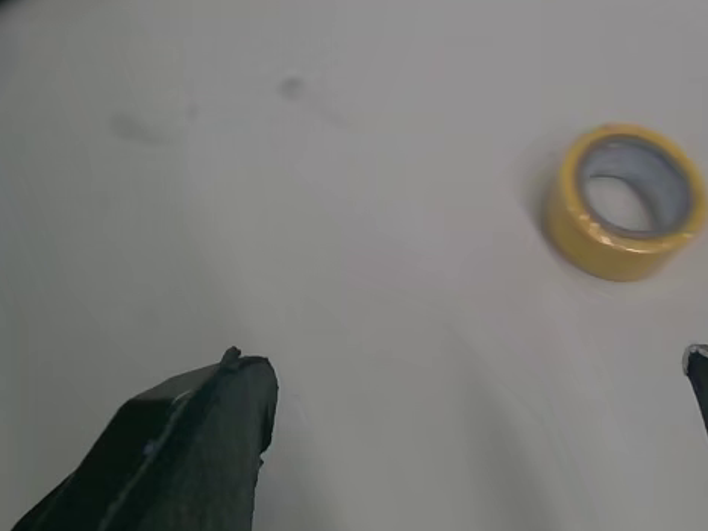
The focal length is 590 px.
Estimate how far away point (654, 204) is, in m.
0.19
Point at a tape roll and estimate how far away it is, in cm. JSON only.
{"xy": [628, 152], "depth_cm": 18.7}
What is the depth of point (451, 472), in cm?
15.3
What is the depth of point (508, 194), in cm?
18.9
